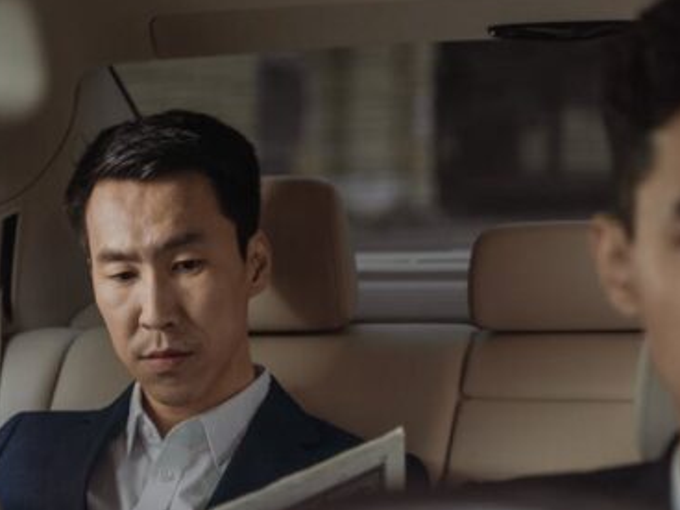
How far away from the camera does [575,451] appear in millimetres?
1592

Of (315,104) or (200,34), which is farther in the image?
(315,104)

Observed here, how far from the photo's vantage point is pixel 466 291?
2.40m

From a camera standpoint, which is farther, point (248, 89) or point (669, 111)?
point (248, 89)

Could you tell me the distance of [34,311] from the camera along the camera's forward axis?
2.91 metres

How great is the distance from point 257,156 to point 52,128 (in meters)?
0.45

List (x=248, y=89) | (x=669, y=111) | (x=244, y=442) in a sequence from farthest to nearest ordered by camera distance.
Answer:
(x=248, y=89) > (x=244, y=442) > (x=669, y=111)

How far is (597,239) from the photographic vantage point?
146 cm

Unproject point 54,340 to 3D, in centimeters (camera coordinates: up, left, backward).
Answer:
(-12, 40, -278)

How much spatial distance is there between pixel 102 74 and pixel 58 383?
430 millimetres

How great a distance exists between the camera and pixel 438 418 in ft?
7.72

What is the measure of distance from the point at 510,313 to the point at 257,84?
27.3 inches

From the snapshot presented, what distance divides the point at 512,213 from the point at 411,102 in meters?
0.83

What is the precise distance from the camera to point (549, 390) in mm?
2180

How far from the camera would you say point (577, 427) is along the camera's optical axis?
1.83 meters

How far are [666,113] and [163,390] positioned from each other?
105 centimetres

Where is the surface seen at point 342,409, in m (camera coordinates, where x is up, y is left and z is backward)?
(-0.19, 0.00, -2.45)

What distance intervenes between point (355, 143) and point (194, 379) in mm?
1117

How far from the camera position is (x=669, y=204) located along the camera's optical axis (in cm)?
132

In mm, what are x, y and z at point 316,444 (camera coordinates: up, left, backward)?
(-215, 26, -2229)

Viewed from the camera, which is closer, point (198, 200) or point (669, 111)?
point (669, 111)

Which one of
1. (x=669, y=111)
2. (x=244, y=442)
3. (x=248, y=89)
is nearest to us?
(x=669, y=111)

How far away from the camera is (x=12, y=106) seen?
141cm
